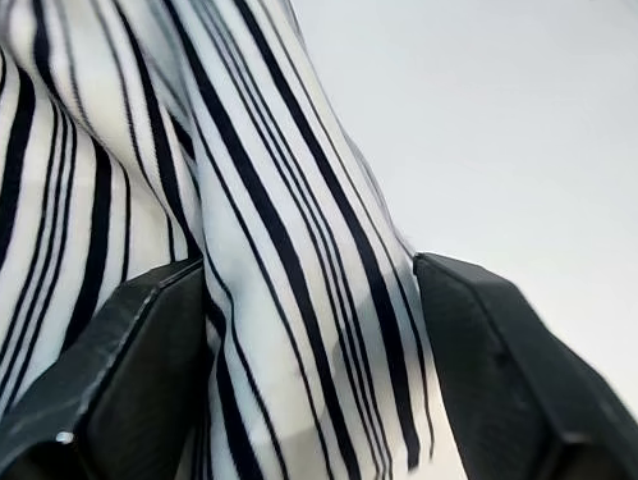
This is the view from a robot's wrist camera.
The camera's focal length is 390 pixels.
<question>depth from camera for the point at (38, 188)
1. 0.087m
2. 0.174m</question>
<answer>1</answer>
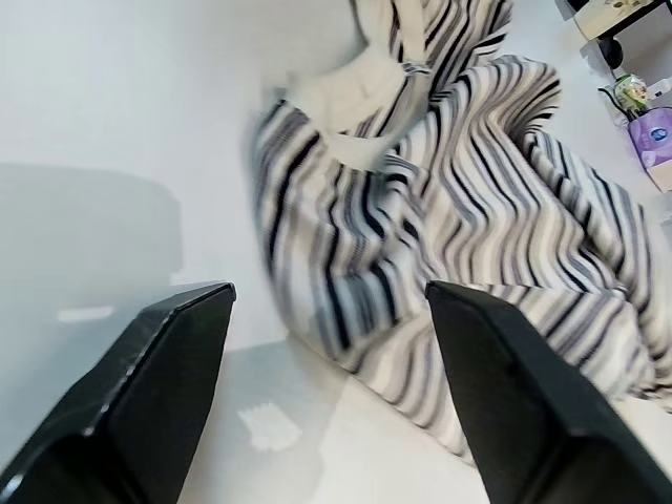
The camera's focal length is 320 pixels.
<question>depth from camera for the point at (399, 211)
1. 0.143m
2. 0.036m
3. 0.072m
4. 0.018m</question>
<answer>1</answer>
